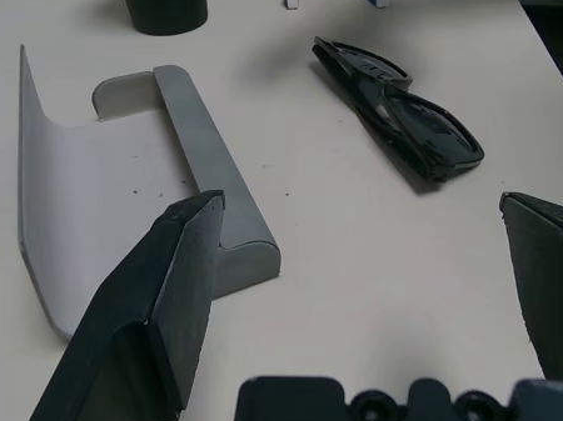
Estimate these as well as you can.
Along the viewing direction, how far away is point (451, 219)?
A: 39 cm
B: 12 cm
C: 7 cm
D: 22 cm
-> D
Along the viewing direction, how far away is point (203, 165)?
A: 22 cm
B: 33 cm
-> A
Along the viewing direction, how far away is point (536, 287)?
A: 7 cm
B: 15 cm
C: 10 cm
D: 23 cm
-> C
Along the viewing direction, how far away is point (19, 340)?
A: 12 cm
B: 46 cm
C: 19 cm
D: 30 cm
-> C
